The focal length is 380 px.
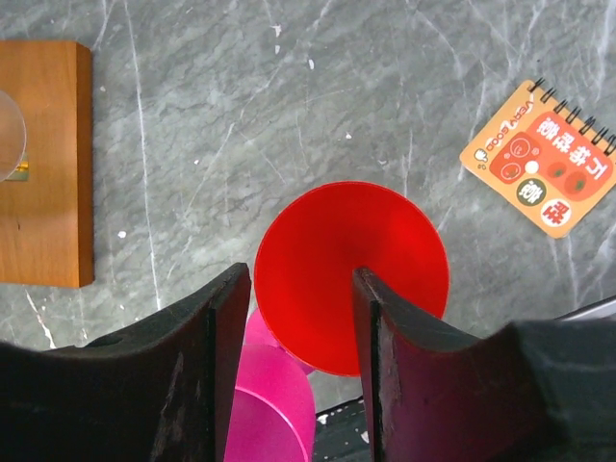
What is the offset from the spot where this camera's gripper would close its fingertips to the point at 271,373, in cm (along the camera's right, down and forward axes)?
(-1.9, 5.6, 3.9)

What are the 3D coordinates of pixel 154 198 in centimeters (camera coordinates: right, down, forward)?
(-14.4, -2.6, 33.8)

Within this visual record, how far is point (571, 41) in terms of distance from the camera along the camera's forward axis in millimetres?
292

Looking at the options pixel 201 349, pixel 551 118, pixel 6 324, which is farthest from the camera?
pixel 6 324

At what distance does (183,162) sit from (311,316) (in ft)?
0.72

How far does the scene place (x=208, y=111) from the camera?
0.33 metres

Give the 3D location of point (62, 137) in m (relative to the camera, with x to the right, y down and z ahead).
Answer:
(-0.217, -0.078, 0.321)

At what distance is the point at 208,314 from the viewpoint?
0.11m

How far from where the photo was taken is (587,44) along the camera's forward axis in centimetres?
29.1

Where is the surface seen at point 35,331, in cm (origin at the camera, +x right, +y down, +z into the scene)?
(-27.2, 10.0, 36.3)

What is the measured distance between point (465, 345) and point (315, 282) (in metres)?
0.10

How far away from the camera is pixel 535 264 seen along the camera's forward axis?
309 mm

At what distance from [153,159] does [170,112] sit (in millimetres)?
44

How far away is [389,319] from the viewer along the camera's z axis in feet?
0.30

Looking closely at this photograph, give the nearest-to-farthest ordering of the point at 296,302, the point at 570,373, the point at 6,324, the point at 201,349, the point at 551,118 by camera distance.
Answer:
the point at 570,373 < the point at 201,349 < the point at 296,302 < the point at 551,118 < the point at 6,324

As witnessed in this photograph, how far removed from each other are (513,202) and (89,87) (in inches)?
14.68

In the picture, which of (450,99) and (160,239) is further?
(160,239)

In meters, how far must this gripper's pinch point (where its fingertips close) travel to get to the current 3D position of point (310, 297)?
0.03

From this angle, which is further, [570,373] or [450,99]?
[450,99]

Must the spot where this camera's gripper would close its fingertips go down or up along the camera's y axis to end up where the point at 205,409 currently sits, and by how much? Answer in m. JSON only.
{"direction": "down", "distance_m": 0.033}

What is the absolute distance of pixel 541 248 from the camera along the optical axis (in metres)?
0.31

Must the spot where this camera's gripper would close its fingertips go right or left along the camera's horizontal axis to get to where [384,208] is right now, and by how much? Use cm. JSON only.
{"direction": "right", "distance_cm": 3.2}

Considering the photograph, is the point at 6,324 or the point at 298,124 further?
the point at 6,324

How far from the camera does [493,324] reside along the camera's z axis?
317 mm

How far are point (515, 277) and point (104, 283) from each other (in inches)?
14.37

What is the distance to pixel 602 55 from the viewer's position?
0.955 feet

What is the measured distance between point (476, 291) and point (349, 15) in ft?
0.82
